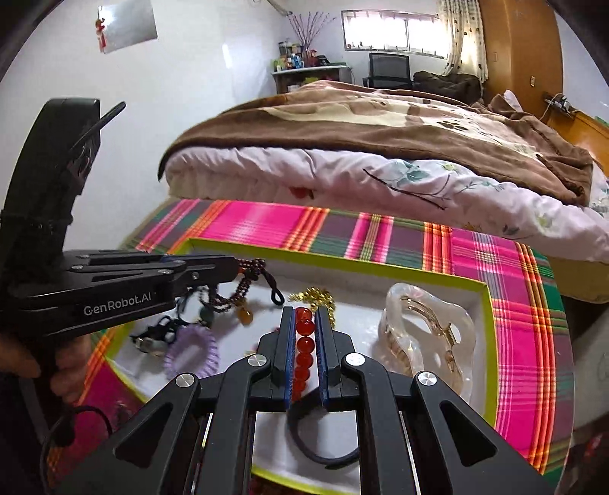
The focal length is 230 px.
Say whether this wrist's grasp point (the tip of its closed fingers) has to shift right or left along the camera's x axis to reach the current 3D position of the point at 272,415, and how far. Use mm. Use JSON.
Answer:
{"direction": "left", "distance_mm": 21}

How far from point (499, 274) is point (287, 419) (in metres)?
0.231

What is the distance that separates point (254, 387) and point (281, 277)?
5.50 inches

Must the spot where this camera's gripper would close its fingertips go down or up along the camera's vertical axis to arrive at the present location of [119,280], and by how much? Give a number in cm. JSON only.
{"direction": "up", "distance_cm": 2.7}

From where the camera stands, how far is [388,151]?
49.7 cm

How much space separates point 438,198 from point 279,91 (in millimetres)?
2387

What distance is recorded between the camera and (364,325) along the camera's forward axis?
16.5 cm

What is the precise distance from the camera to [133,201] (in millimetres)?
1088

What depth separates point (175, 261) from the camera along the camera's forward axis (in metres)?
0.126

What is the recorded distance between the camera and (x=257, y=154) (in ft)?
1.841

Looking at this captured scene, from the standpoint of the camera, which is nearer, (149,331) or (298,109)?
(149,331)

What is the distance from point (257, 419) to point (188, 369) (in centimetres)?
6.9

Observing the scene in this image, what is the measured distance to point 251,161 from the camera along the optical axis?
558 millimetres

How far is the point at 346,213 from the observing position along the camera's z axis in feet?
0.874

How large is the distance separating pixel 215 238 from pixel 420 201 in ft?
1.277

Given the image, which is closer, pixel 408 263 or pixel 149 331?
pixel 149 331

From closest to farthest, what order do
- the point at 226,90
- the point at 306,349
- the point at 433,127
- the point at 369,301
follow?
1. the point at 306,349
2. the point at 369,301
3. the point at 433,127
4. the point at 226,90

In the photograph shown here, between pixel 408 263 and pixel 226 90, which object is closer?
pixel 408 263

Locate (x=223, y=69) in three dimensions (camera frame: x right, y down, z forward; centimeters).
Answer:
(-63.3, -148.9, 135.5)

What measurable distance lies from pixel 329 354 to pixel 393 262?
0.153 metres

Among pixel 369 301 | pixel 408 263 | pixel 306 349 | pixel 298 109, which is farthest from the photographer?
pixel 298 109

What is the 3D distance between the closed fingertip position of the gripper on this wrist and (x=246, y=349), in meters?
0.066

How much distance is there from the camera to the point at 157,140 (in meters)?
1.113

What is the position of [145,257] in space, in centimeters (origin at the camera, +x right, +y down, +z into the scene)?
(-11.4, 0.1, 14.3)

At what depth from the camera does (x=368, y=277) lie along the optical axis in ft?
0.567

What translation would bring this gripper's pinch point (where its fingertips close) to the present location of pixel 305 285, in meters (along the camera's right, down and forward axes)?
(0.001, -0.012, 0.066)

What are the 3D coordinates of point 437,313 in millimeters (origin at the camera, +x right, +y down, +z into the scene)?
(83, 36, 125)
